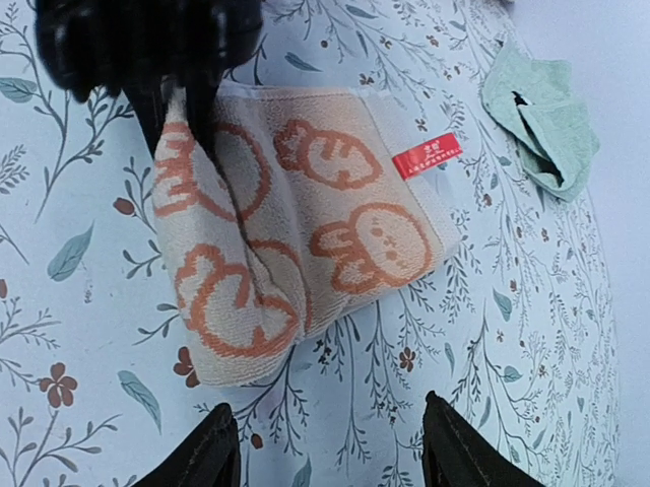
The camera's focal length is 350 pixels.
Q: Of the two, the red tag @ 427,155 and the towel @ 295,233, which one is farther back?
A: The red tag
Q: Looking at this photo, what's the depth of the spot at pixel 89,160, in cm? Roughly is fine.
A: 13cm
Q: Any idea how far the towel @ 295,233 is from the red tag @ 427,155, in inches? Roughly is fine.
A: 4in
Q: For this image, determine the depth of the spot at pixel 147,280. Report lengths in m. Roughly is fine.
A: 0.14m
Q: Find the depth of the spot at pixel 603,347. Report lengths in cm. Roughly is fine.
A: 37cm
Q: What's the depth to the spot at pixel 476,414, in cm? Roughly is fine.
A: 22cm
